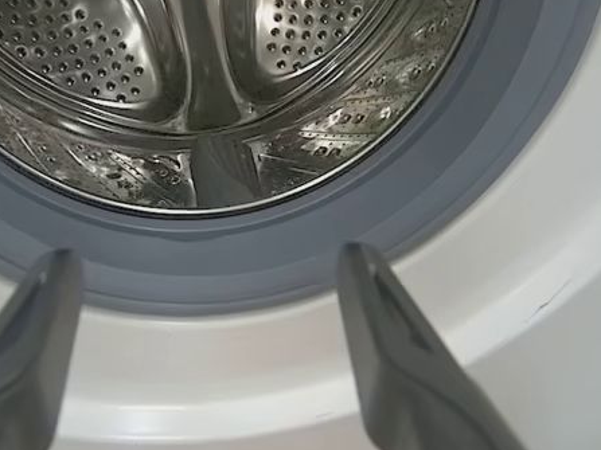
### Do you think pixel x=344, y=31 or pixel x=112, y=304 is closer to the camera?
pixel x=112, y=304

### Could you estimate how much farther pixel x=254, y=89 is from the camera than pixel x=382, y=147, in inches?
9.8 inches

### For the log: distance between pixel x=133, y=63 and pixel x=113, y=93, in inches?
1.4 inches

### What's the distance from my viewpoint to pixel x=113, y=93, in inches?
23.8 inches

### So how far away from us is pixel x=316, y=349 in this picture, in inches?
15.4 inches

### distance from camera to pixel x=133, y=63, in inches?
23.6 inches

